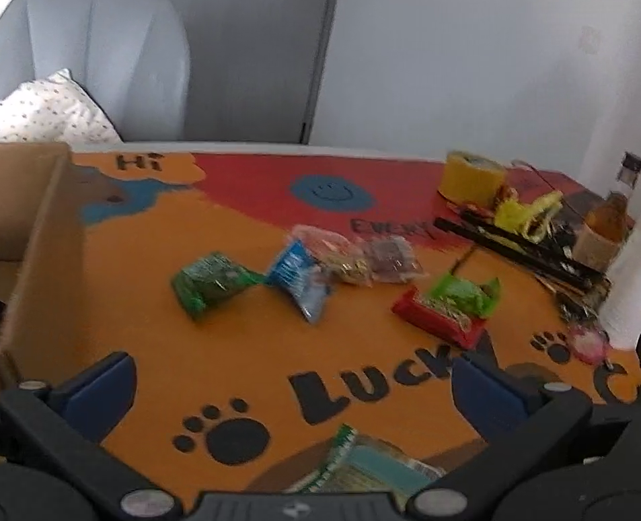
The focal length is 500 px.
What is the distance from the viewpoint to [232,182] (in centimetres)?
54.5

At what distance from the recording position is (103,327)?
320mm

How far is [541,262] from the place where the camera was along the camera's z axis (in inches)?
19.20

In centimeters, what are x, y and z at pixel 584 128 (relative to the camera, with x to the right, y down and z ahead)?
(52.9, -25.6, 87.4)

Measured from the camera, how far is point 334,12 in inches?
76.59

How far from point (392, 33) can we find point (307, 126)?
785 millimetres

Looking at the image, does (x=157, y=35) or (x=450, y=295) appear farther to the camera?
(x=157, y=35)

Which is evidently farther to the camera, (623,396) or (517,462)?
(623,396)

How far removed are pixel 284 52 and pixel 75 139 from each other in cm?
129.0

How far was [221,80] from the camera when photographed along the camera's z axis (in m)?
1.991

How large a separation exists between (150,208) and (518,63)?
3.059ft

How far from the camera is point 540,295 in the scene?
1.541ft

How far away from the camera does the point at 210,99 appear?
201.7 centimetres

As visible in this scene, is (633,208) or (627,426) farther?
(633,208)

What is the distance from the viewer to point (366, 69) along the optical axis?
1.722 m

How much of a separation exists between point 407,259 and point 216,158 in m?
0.283

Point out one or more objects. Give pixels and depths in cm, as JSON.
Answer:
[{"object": "light green pack", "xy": [463, 292], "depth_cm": 40.2}, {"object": "dark green pack", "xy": [212, 284], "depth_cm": 34.0}, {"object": "grey chair", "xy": [93, 56], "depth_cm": 98.5}, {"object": "cardboard box", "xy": [46, 252], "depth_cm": 22.0}, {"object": "blue pack", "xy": [301, 279], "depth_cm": 36.9}, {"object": "red bar", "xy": [436, 319], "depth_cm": 38.0}]

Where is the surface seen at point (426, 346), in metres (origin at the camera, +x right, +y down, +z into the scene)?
(0.082, 0.066, 0.375)
